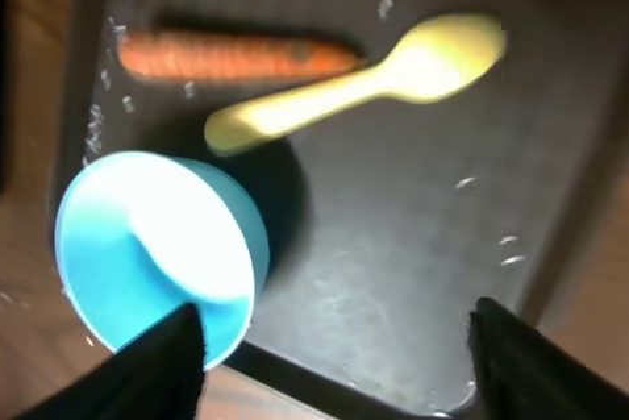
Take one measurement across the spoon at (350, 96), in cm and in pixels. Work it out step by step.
Real span ≈ 15.8 cm
Opposite edges: (220, 153), (502, 30)
Apparent span = √((502 − 220)² + (153 − 30)²) = 308 px
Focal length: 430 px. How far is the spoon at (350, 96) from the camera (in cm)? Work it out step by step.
Distance = focal length × real span ÷ apparent span = 430 × 15.8 ÷ 308 = 22.1 cm
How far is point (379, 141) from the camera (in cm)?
22.0
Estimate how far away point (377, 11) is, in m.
0.208
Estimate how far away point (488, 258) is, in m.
0.216
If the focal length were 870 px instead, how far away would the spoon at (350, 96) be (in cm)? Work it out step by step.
Distance = focal length × real span ÷ apparent span = 870 × 15.8 ÷ 308 = 44.6 cm
